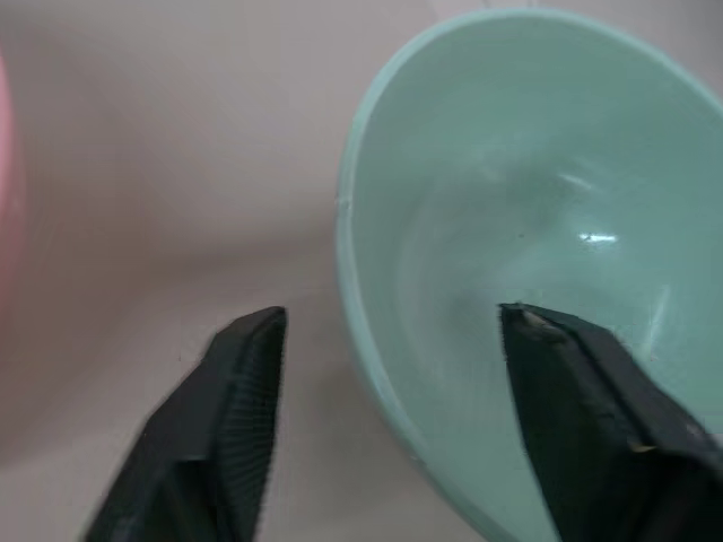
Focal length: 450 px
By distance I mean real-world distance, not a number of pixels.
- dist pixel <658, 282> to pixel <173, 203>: 17 centimeters
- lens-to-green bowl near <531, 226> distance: 16 centimeters
